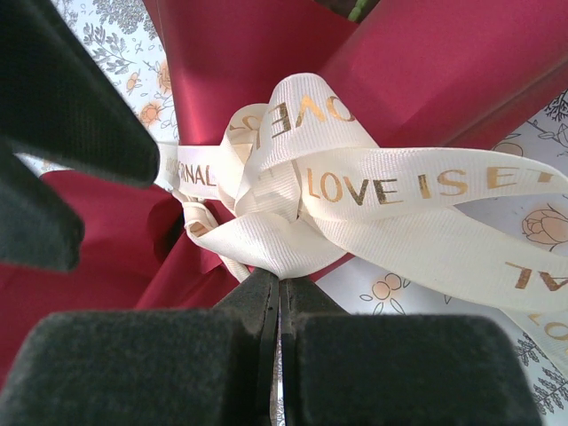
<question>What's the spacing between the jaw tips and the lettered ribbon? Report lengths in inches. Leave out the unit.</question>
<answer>1.9</answer>
